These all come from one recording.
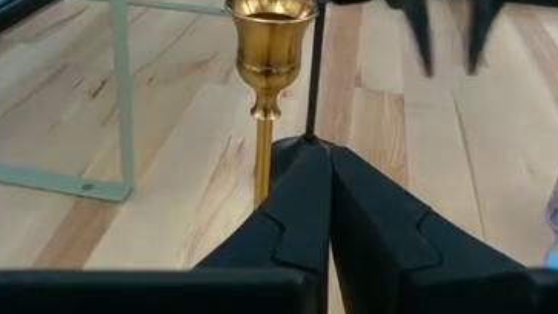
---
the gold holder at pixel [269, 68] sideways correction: Left by 1.6 centimetres.
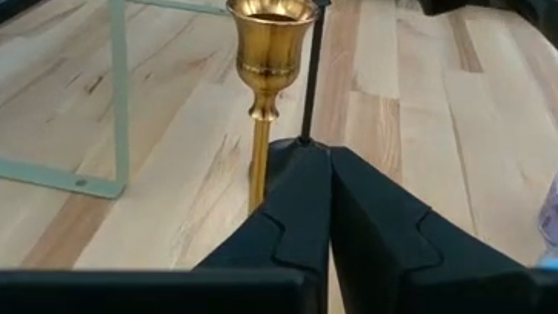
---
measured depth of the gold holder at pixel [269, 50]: 17.5 centimetres.
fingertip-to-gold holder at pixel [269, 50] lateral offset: Left by 1.6 centimetres.
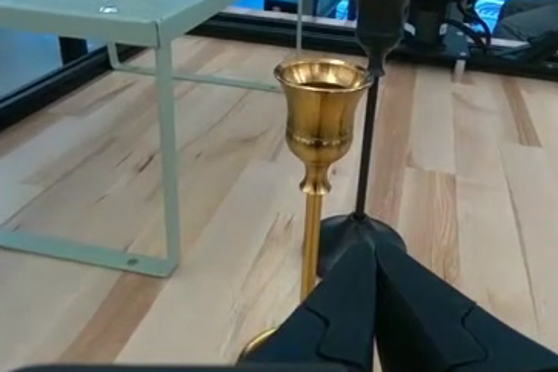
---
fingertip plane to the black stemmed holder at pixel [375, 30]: 17.2 centimetres.
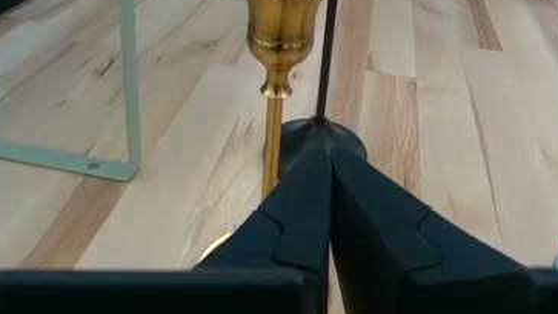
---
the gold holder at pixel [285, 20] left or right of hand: Left.
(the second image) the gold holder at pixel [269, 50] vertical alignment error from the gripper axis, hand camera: Up by 0.8 centimetres.
